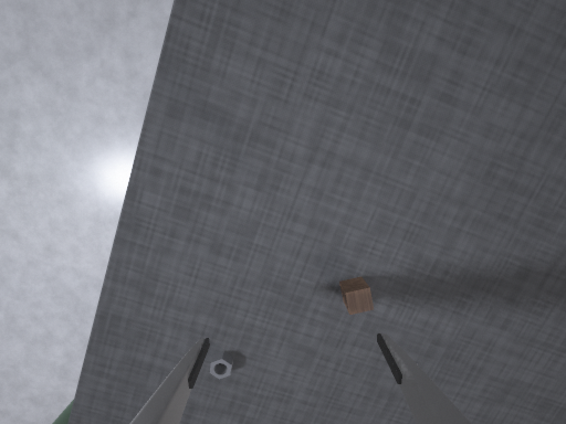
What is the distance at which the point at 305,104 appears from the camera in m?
0.163

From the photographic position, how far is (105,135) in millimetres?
834

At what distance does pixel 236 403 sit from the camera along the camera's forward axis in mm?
207

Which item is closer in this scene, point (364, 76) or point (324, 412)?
point (364, 76)

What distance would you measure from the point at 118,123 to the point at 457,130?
975 mm

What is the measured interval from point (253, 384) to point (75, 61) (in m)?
1.076

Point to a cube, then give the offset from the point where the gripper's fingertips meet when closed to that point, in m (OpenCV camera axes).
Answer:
[356, 295], offset (0.046, -0.011, 0.038)

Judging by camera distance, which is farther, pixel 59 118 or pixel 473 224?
pixel 59 118

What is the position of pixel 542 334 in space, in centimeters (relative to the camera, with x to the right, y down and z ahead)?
(21.2, 10.0, 20.0)

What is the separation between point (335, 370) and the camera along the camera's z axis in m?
0.203

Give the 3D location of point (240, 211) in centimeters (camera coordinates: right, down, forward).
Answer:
(-3.1, 0.0, 17.6)

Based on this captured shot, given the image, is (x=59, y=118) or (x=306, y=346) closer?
(x=306, y=346)

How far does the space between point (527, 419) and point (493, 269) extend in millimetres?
150

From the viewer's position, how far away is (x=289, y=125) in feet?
0.544

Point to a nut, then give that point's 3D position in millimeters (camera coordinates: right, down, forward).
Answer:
[221, 369], at (-49, 126, 196)

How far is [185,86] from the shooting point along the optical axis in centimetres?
16.0

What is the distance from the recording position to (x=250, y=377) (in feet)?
0.663

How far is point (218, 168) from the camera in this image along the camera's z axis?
170 millimetres

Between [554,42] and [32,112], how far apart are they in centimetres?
122.7
